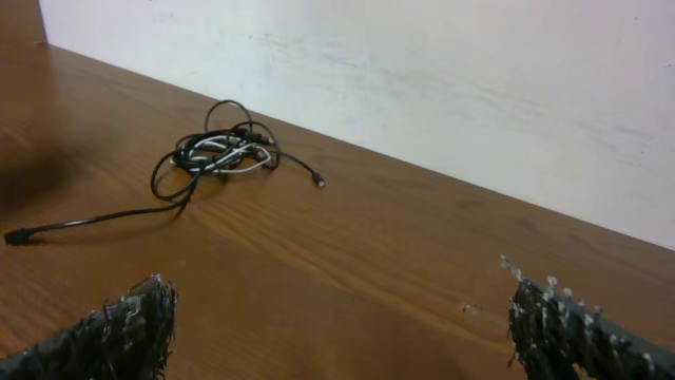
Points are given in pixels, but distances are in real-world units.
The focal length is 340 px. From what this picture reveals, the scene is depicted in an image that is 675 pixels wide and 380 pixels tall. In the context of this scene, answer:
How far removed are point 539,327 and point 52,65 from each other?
95.3 cm

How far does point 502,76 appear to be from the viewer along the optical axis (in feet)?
1.696

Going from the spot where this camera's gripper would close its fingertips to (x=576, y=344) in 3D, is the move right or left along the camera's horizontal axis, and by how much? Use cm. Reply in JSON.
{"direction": "right", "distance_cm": 4.8}

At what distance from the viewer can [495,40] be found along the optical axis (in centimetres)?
50.2

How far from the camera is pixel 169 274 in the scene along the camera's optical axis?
0.309 metres

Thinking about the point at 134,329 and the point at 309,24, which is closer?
the point at 134,329

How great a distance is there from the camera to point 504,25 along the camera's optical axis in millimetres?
491

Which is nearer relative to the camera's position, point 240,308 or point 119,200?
point 240,308

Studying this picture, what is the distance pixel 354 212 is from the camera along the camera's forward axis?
1.488ft

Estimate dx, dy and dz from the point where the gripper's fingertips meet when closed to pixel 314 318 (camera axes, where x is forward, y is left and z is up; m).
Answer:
(0.204, 0.017, -0.079)

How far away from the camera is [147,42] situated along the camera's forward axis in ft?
2.415

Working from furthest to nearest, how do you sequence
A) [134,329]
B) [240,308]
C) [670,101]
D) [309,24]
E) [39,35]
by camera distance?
1. [39,35]
2. [309,24]
3. [670,101]
4. [240,308]
5. [134,329]

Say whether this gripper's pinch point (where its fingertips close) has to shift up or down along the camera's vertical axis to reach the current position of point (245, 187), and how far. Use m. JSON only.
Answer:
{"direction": "up", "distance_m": 0.036}

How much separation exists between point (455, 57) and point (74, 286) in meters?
0.552

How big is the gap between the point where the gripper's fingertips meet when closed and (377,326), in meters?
0.229

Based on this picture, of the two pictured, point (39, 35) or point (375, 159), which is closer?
point (375, 159)

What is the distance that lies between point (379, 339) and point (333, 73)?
0.463 meters

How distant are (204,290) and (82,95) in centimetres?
53.3

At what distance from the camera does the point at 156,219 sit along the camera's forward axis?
37.0cm

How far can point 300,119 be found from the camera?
673mm

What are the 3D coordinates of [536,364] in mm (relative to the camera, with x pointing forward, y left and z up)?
(80, -47, -41)

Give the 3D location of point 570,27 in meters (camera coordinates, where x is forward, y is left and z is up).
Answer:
(0.465, -0.324, 0.220)

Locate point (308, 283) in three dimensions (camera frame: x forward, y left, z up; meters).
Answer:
(0.332, 0.025, -0.092)

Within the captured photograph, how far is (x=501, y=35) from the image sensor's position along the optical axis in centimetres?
49.7

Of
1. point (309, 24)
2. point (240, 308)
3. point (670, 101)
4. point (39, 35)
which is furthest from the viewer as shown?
point (39, 35)

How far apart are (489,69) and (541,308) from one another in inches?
20.61

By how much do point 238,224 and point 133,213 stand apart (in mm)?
113
